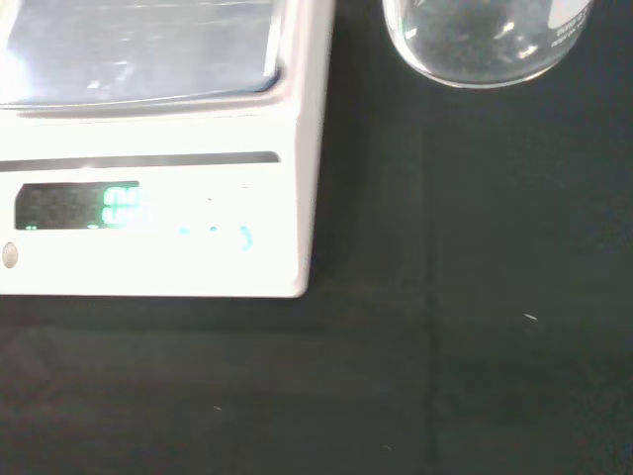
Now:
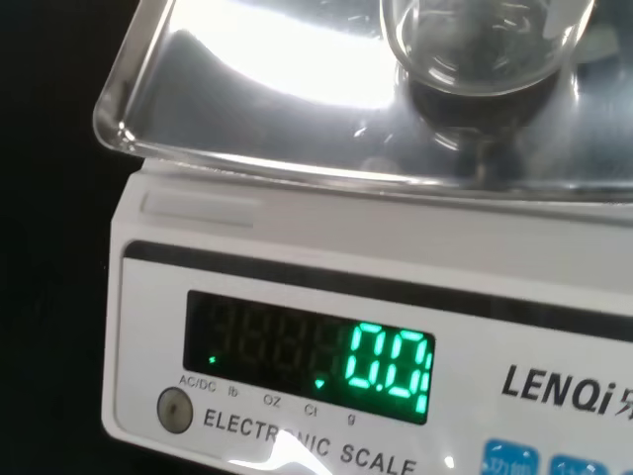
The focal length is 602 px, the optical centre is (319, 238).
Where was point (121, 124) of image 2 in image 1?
out of view
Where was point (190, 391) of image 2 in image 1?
[17, 242]
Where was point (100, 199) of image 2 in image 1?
out of view
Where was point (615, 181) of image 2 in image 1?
[208, 93]
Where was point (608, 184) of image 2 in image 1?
[205, 94]
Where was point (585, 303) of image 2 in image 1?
[204, 151]
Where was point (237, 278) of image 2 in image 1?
[37, 172]
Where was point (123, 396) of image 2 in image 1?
out of view
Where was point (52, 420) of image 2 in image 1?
out of view
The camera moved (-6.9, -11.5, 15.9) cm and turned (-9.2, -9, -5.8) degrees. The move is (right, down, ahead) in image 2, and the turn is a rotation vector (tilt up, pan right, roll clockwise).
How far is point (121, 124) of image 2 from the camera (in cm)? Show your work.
Same point in image 1: out of view, so can't triangulate
Depth ≈ 17.9 cm
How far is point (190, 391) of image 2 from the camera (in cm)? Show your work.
Same point in image 1: (17, 242)
Lens distortion: small
Corrected for the turn = (17, 242) rotated by (9.2, 9, 5.8) degrees = (130, 123)
Disparity in y = 123 − 391 = -268 px
Pixels from centre = 123 − 238 = -115 px
Depth = (focal length × move down − pixels from centre × move ahead) ÷ disparity = (602 × (-11.5) − (-115) × 15.9) ÷ (-268) = (-6923 − (-1828.5)) ÷ (-268) = -5094.5 ÷ (-268) = 19.0 cm
